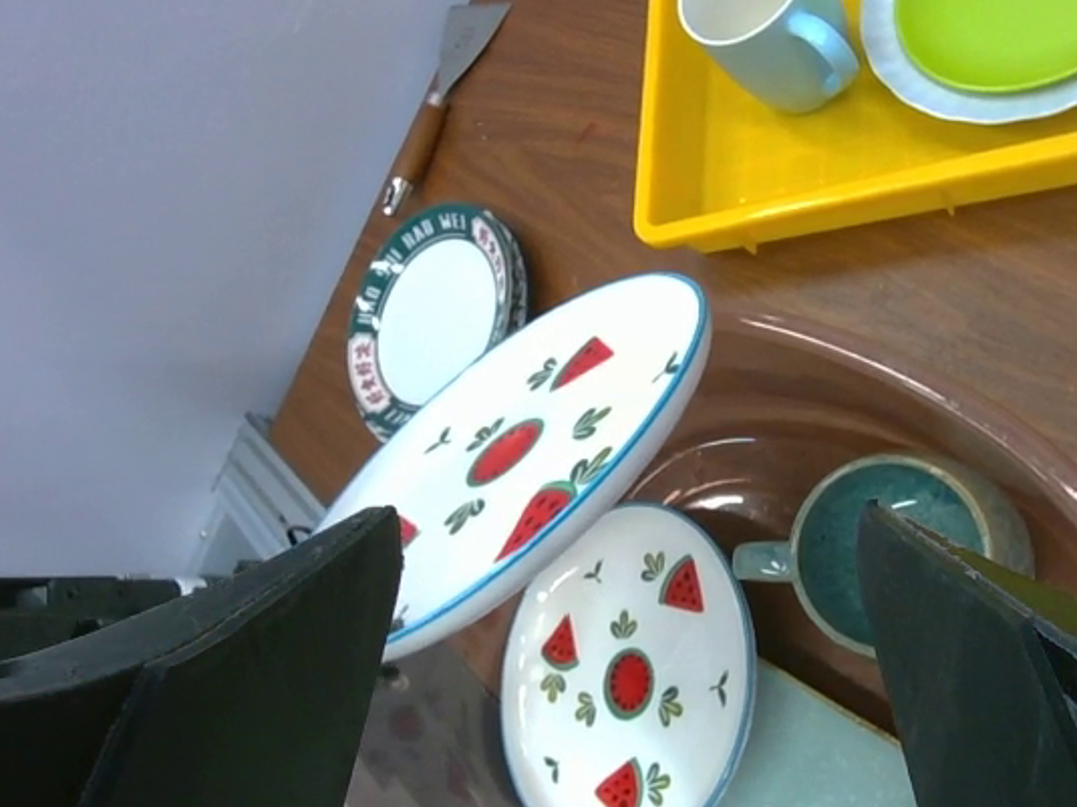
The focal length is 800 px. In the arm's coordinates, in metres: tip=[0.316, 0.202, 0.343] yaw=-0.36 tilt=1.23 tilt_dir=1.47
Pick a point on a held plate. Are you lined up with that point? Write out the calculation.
Held plate: pixel (518, 455)
Spot straight below the gripper: (990, 595)
Offset right in the picture ≈ -0.110 m
Offset up in the picture ≈ 0.042 m
Picture right, in the arm's axes = (cos(yaw), sin(yaw)) = (cos(-0.36), sin(-0.36)) = (0.936, -0.352)
Picture up, in the arm's axes = (-sin(yaw), cos(yaw)) = (0.352, 0.936)
Move = offset right × picture right + offset up × picture up = -0.110 × (0.936, -0.352) + 0.042 × (0.352, 0.936) = (-0.088, 0.078) m
Target = tip + move = (0.316, 0.202) + (-0.088, 0.078) = (0.228, 0.280) m
Distance to move = √((-0.088)² + 0.078²) = 0.118 m
Lined up (within 0.02 m)? 0.118 ≥ 0.02, so no
